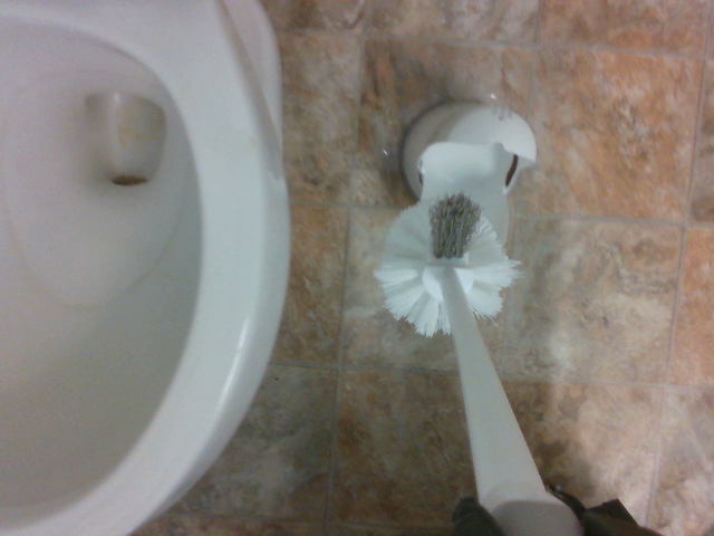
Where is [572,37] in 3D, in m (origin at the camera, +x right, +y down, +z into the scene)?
(0.250, -0.261, 0.800)

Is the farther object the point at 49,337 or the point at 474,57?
the point at 474,57

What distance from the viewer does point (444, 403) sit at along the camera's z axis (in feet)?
2.724

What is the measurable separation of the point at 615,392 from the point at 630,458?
85mm

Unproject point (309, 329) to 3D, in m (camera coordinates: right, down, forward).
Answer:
(-0.060, 0.085, 0.822)

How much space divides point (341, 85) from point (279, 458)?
457 mm

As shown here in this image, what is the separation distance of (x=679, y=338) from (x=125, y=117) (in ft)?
2.223

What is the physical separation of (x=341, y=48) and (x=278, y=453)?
19.41 inches

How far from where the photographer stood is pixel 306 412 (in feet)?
2.717

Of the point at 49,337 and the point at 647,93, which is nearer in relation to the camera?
the point at 49,337

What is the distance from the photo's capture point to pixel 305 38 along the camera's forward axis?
0.797 meters

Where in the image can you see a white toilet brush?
(480, 386)

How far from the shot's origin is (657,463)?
836 mm

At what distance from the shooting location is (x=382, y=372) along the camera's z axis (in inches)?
32.55

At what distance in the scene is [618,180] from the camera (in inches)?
31.95

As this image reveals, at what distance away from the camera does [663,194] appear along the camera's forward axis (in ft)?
2.667

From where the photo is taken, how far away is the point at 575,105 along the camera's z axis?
80.5 cm
